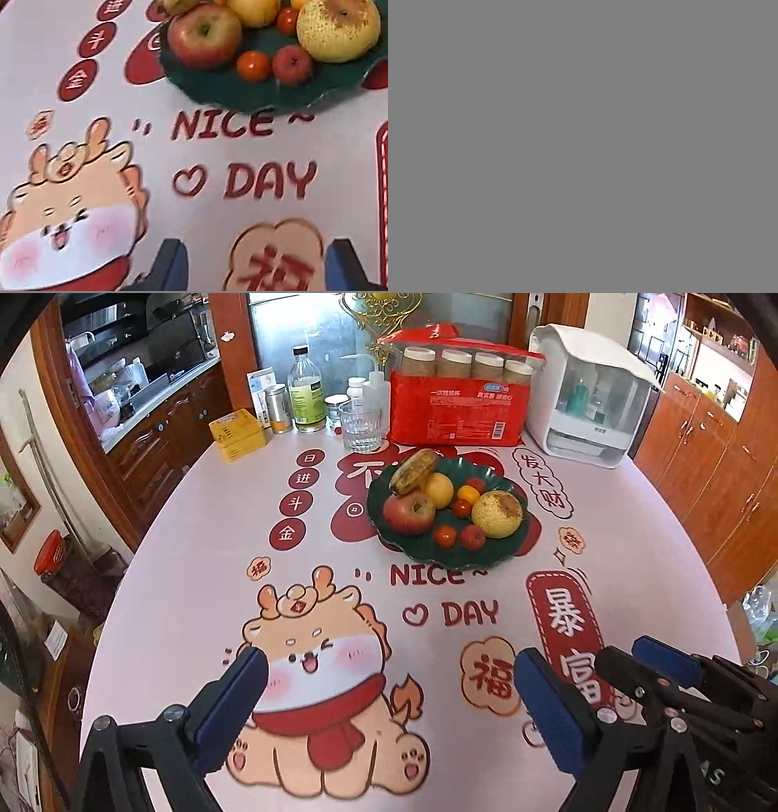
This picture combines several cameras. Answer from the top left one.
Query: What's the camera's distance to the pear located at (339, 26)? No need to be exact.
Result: Roughly 32cm
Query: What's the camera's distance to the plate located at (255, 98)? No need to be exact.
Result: Roughly 35cm
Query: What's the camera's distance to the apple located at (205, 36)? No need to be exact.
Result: Roughly 36cm
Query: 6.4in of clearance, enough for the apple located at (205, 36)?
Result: Yes
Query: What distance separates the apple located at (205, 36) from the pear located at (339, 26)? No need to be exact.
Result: Roughly 12cm
